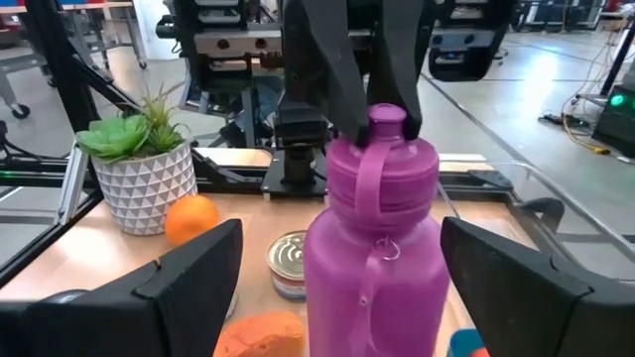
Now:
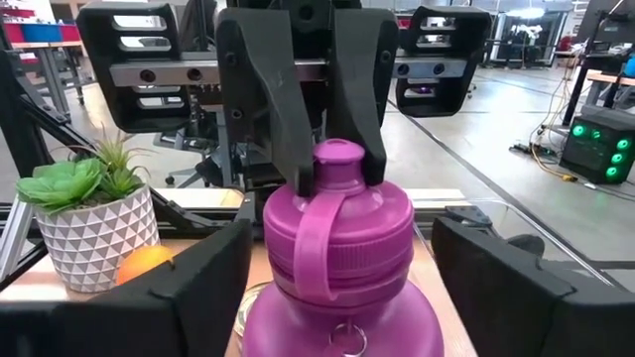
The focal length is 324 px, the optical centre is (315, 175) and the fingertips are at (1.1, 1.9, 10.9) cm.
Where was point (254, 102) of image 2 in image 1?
[308, 67]
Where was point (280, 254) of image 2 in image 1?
[342, 187]
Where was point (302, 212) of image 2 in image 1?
[358, 158]
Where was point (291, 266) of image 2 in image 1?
[352, 194]
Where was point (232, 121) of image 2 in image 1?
[291, 83]
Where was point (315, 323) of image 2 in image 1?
[361, 237]
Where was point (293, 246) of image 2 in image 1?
[354, 180]
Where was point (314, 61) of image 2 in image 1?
[361, 32]
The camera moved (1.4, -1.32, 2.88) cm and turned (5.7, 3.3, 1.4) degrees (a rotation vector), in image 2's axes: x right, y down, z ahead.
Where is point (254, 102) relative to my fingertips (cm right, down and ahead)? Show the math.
Match in image 1: (308, 67)
Lens distortion: small
Corrected for the turn = (308, 67) rotated by (-5.7, -3.3, -1.4) degrees = (288, 102)
Parallax in x = 288 - 254 = 34 px
Pixels from centre = 288 - 315 = -27 px
Depth = (focal length * move right - pixels from centre * move ahead) / parallax = (324 * 1.4 - (-27) * 2.88) / 34 = (453.6 - (-77.76)) / 34 = 531.36 / 34 = 15.6 cm
Right of the camera = (x - centre x) * depth / focal length = (254 - 315) * 15.6 / 324 = -2.9 cm
Down from the camera = (y - centre y) * depth / focal length = (102 - 175) * 15.6 / 324 = -3.5 cm
Offset = (right, down, depth) - fingertips = (-2.9, -3.5, 15.6) - (1.1, 1.9, 10.9) = (-4.0, -5.4, 4.7) cm
Would the fingertips close on that exact spot? no
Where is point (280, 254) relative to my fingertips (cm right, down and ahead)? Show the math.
Match in image 1: (342, 187)
Lens distortion: small
Corrected for the turn = (342, 187) rotated by (-5.7, -3.3, -1.4) degrees = (324, 219)
Parallax in x = 324 - 280 = 44 px
Pixels from centre = 324 - 315 = 9 px
Depth = (focal length * move right - pixels from centre * move ahead) / parallax = (324 * 1.4 - 9 * 2.88) / 44 = (453.6 - 25.92) / 44 = 427.68 / 44 = 9.7 cm
Right of the camera = (x - centre x) * depth / focal length = (280 - 315) * 9.7 / 324 = -1.0 cm
Down from the camera = (y - centre y) * depth / focal length = (254 - 175) * 9.7 / 324 = 2.4 cm
Offset = (right, down, depth) - fingertips = (-1.0, 2.4, 9.7) - (1.1, 1.9, 10.9) = (-2.1, 0.5, -1.2) cm
Would the fingertips close on that exact spot? maybe
